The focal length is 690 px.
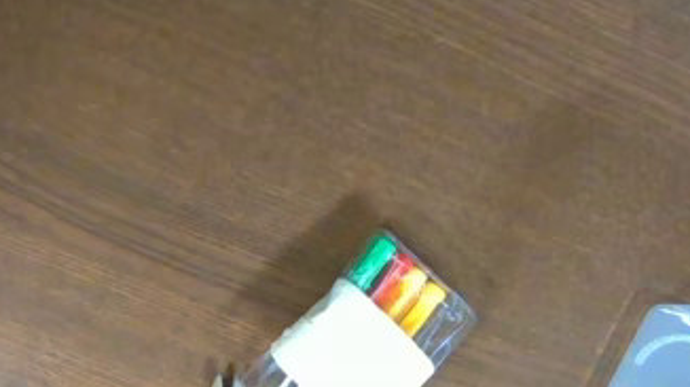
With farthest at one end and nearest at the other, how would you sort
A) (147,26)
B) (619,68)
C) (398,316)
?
(619,68) > (147,26) > (398,316)

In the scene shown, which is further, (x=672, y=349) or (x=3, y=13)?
(x=672, y=349)

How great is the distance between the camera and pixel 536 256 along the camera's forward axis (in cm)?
38.1

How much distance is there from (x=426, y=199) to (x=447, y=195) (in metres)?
0.012

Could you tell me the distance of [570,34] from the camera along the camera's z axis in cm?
39.4

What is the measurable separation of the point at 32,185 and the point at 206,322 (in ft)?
0.383

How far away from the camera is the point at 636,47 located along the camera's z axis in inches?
15.69

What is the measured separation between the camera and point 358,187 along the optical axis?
372 mm

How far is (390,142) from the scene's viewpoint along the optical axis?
0.377 meters

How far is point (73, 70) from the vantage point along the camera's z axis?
36.0cm

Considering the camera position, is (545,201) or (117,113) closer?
(117,113)

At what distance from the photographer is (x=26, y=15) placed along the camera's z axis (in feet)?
1.181

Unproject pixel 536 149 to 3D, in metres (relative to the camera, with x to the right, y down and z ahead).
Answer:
(0.105, -0.024, 0.386)

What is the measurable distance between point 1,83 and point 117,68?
2.43 inches

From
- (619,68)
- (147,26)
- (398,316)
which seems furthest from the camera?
(619,68)

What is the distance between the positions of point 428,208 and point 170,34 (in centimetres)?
16.7

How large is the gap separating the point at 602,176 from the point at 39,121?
30.6 cm

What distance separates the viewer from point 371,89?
378 millimetres

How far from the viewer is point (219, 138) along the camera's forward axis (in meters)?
0.366

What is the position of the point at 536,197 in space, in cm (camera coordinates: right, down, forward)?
(10.4, 0.3, 38.4)

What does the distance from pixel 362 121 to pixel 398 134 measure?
0.021 metres

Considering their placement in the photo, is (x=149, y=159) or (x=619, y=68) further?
(x=619, y=68)

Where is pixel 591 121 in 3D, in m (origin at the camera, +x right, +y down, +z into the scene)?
(0.136, -0.039, 0.391)
